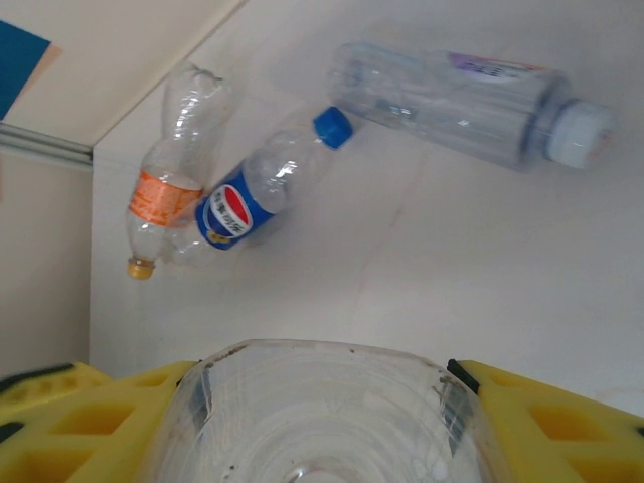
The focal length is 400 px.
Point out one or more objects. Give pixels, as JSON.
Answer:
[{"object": "clear plastic bottle", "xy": [322, 413]}]

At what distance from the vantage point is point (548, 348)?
0.227 m

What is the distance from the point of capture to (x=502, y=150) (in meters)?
0.220

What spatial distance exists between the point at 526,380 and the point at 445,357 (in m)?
0.196

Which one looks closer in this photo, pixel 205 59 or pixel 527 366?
pixel 527 366

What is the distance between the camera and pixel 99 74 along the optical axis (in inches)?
23.25

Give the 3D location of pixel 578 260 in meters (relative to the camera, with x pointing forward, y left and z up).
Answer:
(0.222, -0.146, -0.011)

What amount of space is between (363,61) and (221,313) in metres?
0.289

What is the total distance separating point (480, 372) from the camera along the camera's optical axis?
84mm

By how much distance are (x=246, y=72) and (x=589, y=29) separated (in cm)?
33.1

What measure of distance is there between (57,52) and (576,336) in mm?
677

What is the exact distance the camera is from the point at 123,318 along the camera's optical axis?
22.72 inches

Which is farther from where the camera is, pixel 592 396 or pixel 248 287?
pixel 248 287

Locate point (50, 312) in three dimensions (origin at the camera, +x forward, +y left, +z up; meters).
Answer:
(0.689, 0.474, -0.125)

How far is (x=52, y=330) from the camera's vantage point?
0.683 metres

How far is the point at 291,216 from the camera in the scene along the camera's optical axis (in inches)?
14.75

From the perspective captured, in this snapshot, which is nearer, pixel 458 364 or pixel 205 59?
pixel 458 364

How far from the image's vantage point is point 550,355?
0.740ft
